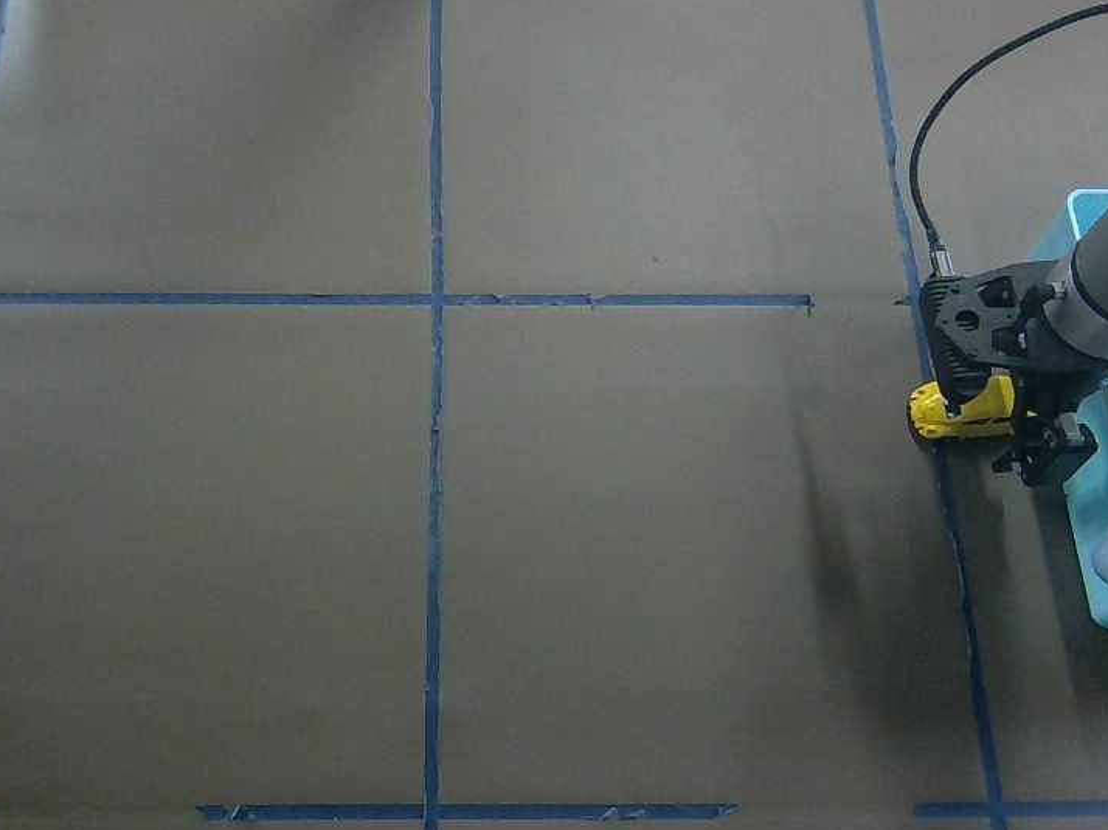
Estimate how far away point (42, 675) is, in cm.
78.8
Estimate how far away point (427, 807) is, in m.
0.76
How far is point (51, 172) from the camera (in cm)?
93.6
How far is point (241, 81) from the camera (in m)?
0.97
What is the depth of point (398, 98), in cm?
96.9
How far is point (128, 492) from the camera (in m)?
0.84
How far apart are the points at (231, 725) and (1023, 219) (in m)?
0.77
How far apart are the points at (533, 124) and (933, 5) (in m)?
0.40
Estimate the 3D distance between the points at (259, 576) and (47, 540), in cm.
16.6
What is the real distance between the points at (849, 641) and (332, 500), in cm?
40.0
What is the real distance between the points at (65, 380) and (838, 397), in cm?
61.9
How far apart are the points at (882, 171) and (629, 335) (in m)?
0.28
